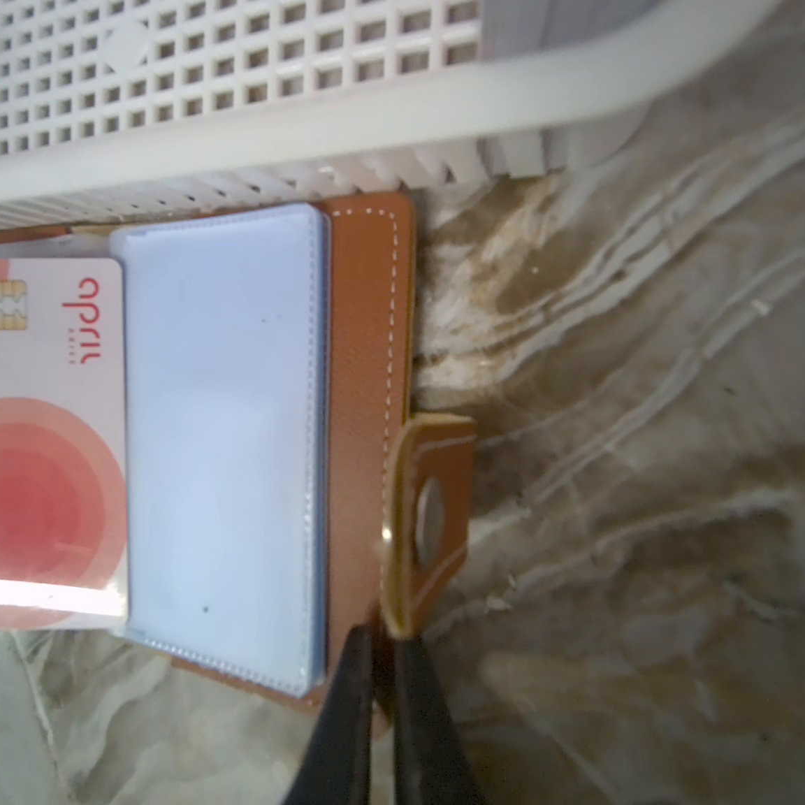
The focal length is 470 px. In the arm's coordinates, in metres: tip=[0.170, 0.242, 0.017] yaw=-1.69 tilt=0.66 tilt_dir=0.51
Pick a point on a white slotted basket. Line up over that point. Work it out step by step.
White slotted basket: at (196, 75)
Spot straight below the gripper: (389, 640)
Gap right in the image ~ -0.051 m
Gap up in the image ~ 0.126 m
Image right, in the arm's axes = (cos(yaw), sin(yaw)) = (cos(-1.69), sin(-1.69)) = (-0.119, -0.993)
Image up, in the arm's axes = (-sin(yaw), cos(yaw)) = (0.993, -0.119)
Move = gap right * image right + gap up * image up = -0.051 * (-0.119, -0.993) + 0.126 * (0.993, -0.119) = (0.131, 0.036) m
New position = tip + move = (0.170, 0.242) + (0.131, 0.036) = (0.301, 0.278) m
Distance to move = sqrt(0.131**2 + 0.036**2) = 0.136 m
Lined up already (within 0.02 m)? 0.136 >= 0.02, so no
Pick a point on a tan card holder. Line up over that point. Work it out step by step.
Tan card holder: at (365, 328)
Spot straight below the gripper: (389, 640)
Gap right in the image ~ -0.001 m
Gap up in the image ~ 0.061 m
Image right, in the arm's axes = (cos(yaw), sin(yaw)) = (cos(-1.69), sin(-1.69)) = (-0.119, -0.993)
Image up, in the arm's axes = (-sin(yaw), cos(yaw)) = (0.993, -0.119)
Move = gap right * image right + gap up * image up = -0.001 * (-0.119, -0.993) + 0.061 * (0.993, -0.119) = (0.061, -0.006) m
New position = tip + move = (0.170, 0.242) + (0.061, -0.006) = (0.231, 0.236) m
Distance to move = sqrt(0.061**2 + (-0.006)**2) = 0.061 m
Lined up already (within 0.02 m)? 0.061 >= 0.02, so no
